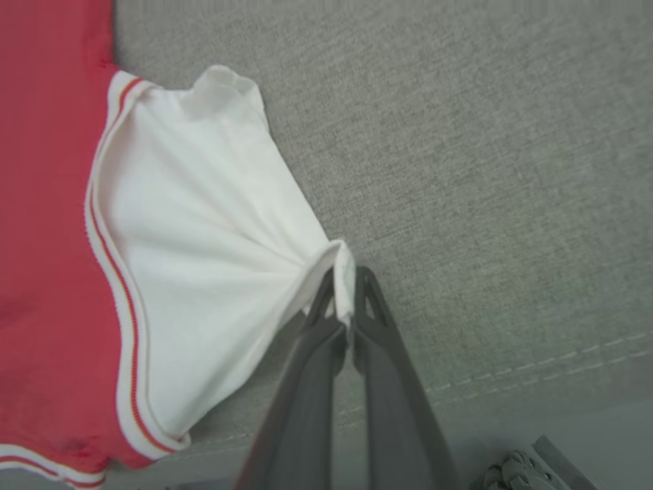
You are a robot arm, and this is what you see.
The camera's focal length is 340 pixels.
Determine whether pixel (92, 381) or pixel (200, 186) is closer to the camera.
It's pixel (200, 186).
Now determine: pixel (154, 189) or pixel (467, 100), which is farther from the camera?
Pixel (154, 189).
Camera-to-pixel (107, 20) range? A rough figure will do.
It's about 6 in away.
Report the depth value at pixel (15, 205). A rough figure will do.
About 7 in from the camera.
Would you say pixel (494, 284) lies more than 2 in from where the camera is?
Yes
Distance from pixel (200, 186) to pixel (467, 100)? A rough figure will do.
Looks like 4 in.
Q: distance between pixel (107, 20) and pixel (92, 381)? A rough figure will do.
It's about 7 in.
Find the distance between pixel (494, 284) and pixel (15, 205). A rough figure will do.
~9 in
